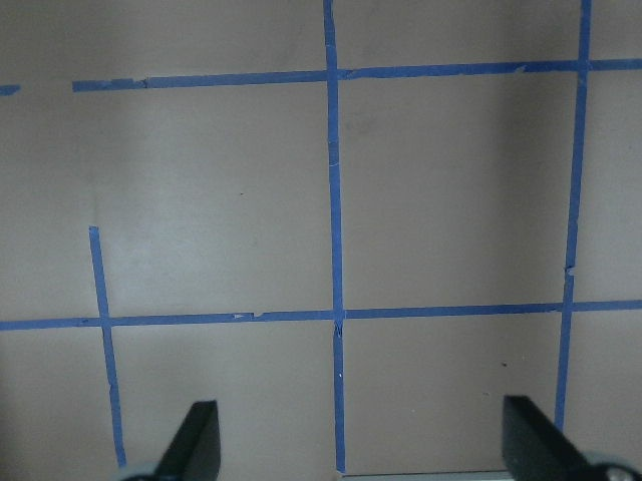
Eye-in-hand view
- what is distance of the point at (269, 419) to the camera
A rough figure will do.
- 20 in
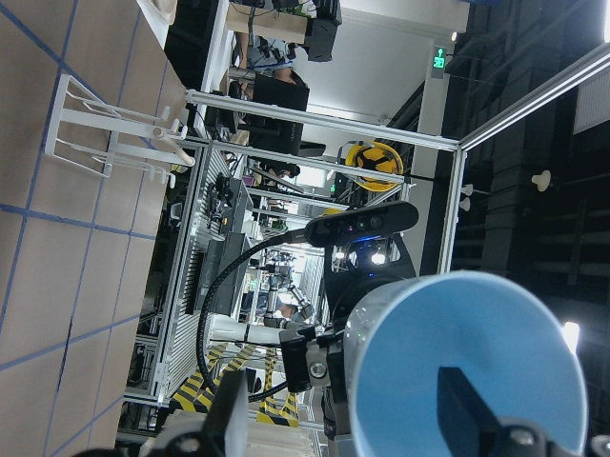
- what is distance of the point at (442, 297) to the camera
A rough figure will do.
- 7 in
